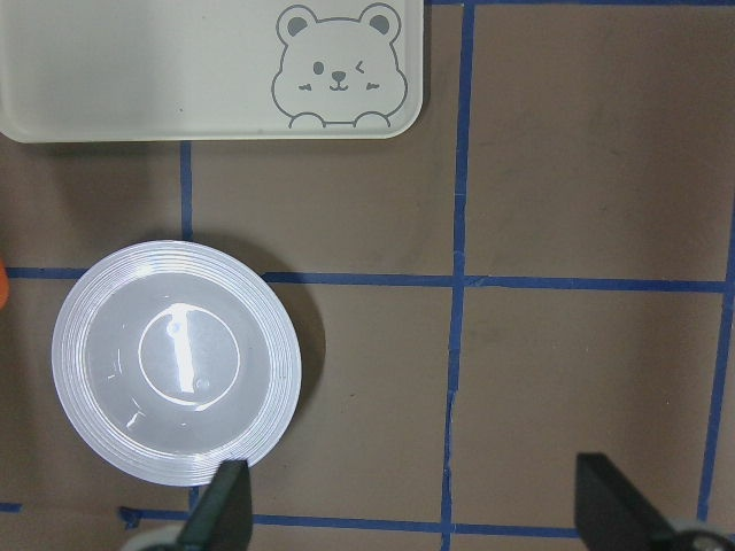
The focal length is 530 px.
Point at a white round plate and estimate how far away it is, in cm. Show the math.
Position in the image: (177, 361)
Endpoints: (63, 406), (287, 317)
Apparent size = √((287 - 63)² + (406 - 317)²) = 241 px
Real size ≈ 22.0 cm
Depth = focal length × real size / apparent size = 530 × 22.0 / 241 = 48.4 cm
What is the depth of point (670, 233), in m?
0.464
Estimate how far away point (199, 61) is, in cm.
45.9
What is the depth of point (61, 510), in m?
0.530
